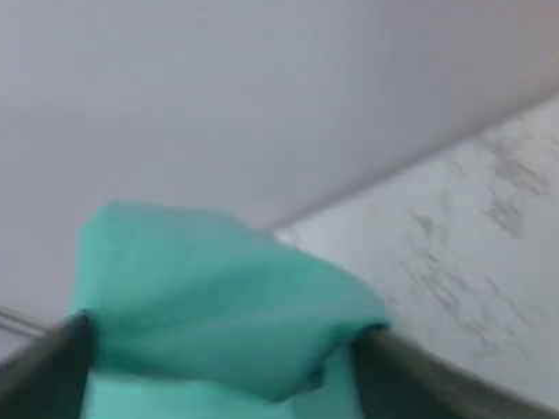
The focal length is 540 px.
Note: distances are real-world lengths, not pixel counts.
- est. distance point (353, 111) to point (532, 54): 17.5 centimeters
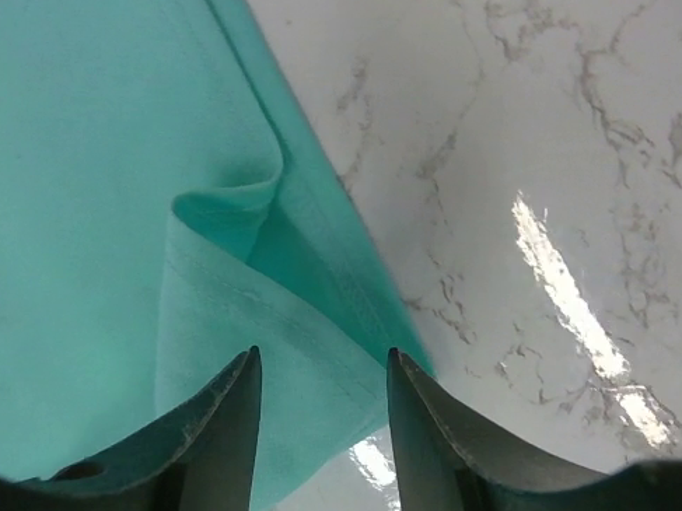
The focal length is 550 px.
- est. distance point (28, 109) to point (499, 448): 19.3 centimeters
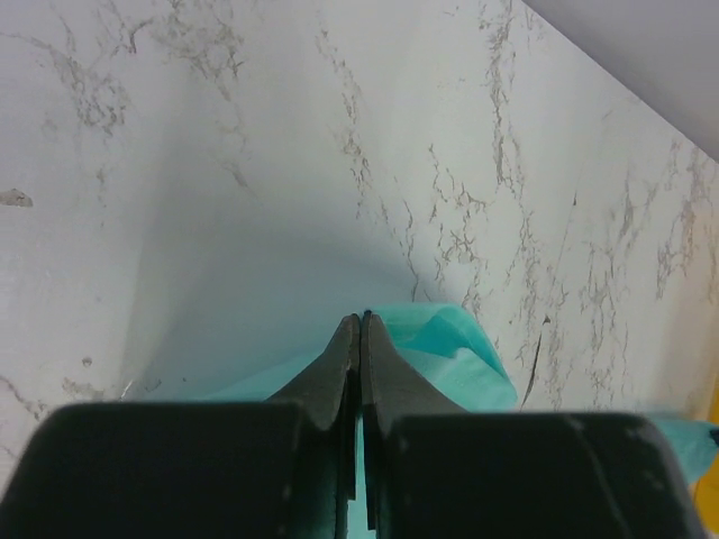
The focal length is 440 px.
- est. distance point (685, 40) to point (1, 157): 34.7 centimeters
